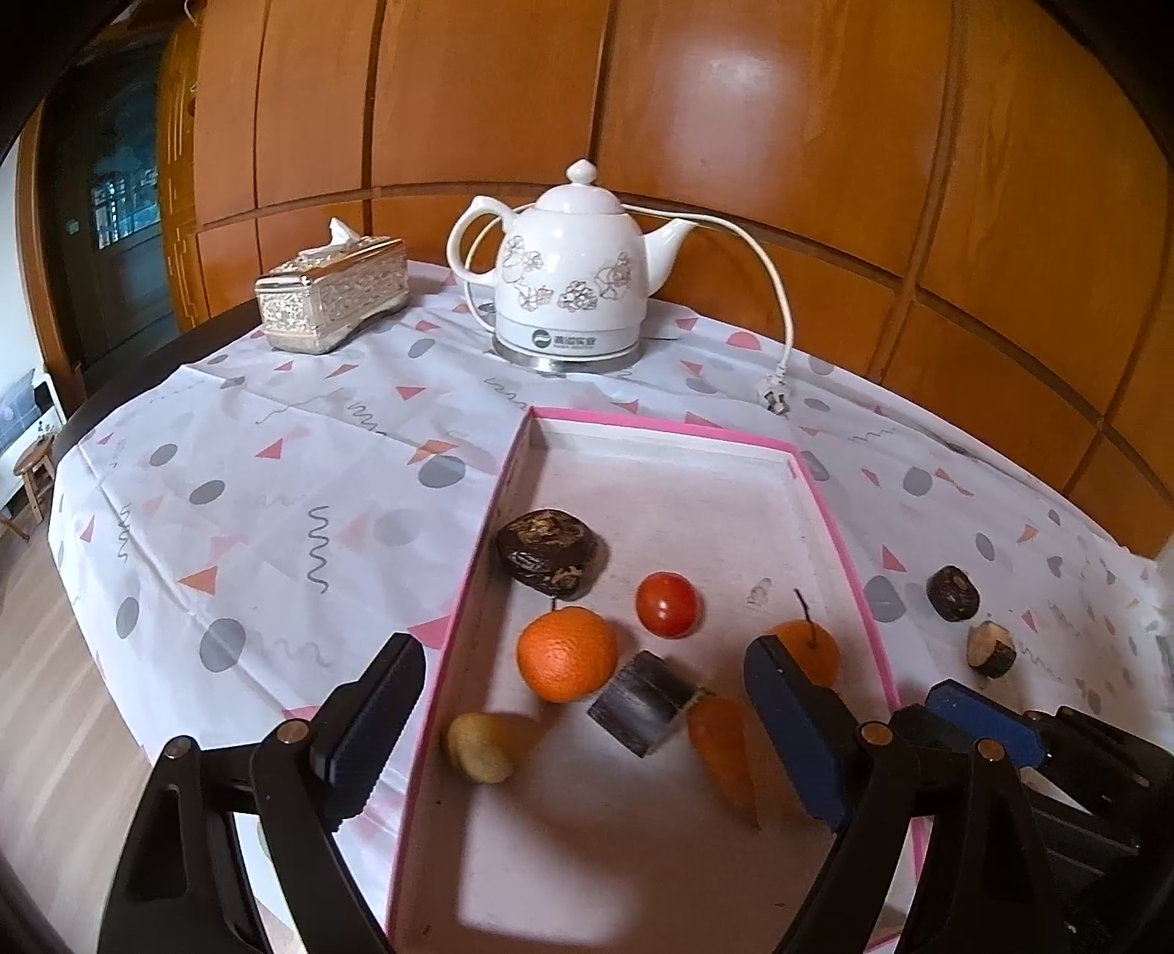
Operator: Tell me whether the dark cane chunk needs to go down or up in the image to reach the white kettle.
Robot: up
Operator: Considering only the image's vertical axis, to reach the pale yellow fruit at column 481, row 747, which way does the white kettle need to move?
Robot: down
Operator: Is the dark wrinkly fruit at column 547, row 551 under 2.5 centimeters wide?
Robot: no
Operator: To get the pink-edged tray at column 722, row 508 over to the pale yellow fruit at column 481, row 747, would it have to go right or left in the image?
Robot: left
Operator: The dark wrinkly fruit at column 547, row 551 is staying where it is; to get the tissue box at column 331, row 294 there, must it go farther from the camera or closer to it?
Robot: closer
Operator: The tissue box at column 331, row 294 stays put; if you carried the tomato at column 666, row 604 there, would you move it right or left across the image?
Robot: left
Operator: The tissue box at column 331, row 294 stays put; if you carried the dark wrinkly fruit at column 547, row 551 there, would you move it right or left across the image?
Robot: left
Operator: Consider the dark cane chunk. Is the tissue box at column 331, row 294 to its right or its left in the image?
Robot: left
